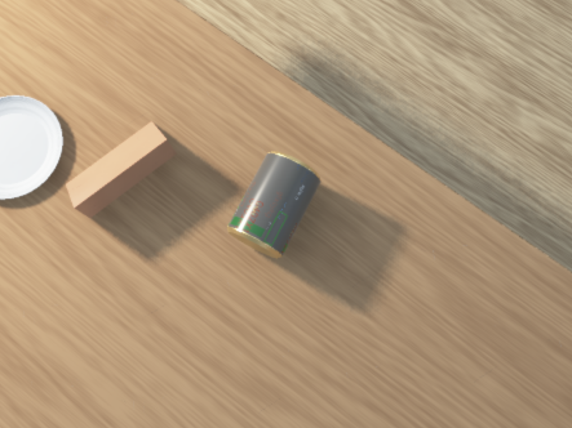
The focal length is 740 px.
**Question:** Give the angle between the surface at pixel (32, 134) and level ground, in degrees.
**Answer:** 0

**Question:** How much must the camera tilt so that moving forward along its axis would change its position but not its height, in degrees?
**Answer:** 77

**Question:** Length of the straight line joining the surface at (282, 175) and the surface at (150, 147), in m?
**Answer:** 0.169

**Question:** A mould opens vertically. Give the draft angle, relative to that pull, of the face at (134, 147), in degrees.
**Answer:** 44

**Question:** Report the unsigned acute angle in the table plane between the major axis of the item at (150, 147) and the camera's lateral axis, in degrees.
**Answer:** 38

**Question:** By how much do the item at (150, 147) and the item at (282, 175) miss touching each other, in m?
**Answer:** 0.113

